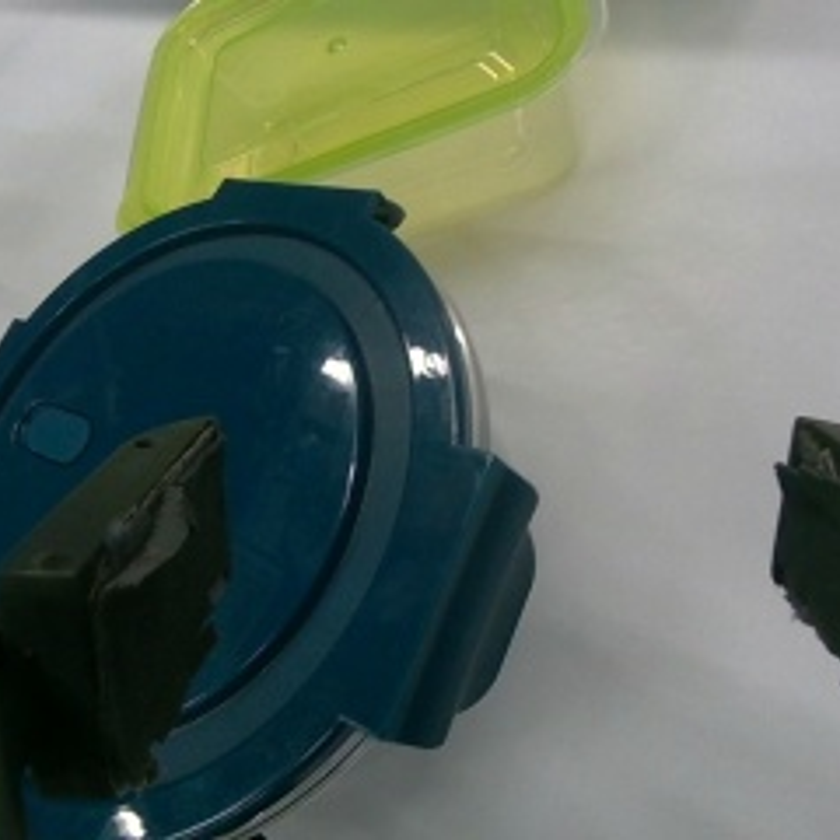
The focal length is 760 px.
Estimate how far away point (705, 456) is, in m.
0.19
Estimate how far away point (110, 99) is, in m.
0.38
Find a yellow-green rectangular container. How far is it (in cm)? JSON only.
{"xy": [372, 96], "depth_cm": 22.0}
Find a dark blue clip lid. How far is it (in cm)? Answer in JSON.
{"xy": [288, 491], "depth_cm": 14.6}
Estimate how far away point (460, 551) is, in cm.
12.8
